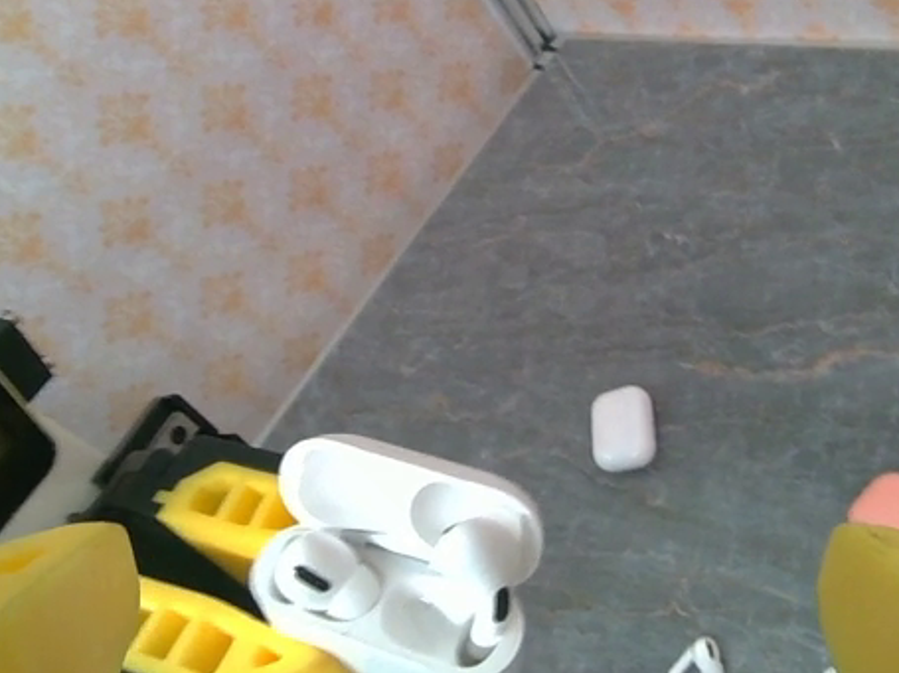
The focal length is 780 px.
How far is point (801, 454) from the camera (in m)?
0.473
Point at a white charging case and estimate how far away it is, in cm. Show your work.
Pixel: (390, 496)
Opposite edges: (274, 537), (521, 608)
Size in the image = sqrt((521 - 274)^2 + (608 - 537)^2) = 257 px
Physical size: about 5.7 cm
Distance = focal length * physical size / size in the image = 780 * 5.7 / 257 = 17.3 cm
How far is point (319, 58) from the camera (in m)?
0.801
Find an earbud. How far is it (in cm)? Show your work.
Pixel: (319, 575)
Opposite edges: (281, 552), (377, 600)
Size in the image = sqrt((377 - 281)^2 + (600 - 552)^2) = 107 px
Physical size: about 2.2 cm
Distance = focal length * physical size / size in the image = 780 * 2.2 / 107 = 16.0 cm
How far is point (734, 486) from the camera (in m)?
0.484
